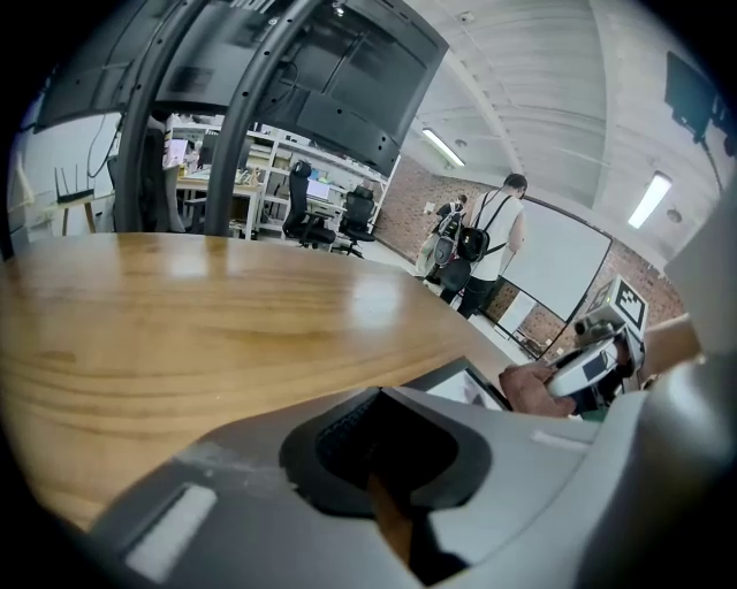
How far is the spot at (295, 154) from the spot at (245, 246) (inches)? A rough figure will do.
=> About 125 inches.
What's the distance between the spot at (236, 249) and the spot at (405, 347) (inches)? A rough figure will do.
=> About 12 inches.
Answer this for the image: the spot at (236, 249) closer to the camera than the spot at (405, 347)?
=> No.
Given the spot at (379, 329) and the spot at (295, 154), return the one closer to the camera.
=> The spot at (379, 329).
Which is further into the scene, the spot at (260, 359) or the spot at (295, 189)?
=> The spot at (295, 189).
